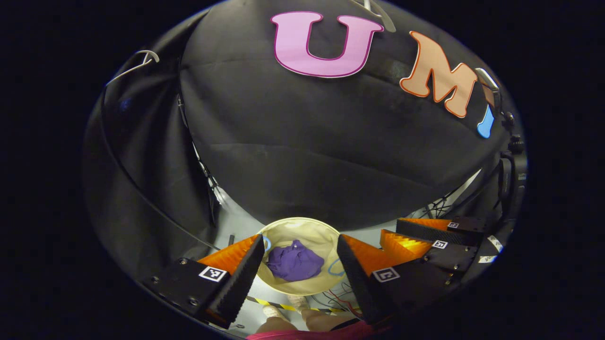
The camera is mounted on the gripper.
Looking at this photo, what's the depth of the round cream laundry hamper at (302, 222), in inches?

21 in.

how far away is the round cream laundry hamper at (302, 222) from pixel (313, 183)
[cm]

18 cm.

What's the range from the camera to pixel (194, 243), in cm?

54 cm.

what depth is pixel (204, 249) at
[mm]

634 mm.

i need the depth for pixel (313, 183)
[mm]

600 mm.

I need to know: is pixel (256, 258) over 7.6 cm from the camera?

Yes.

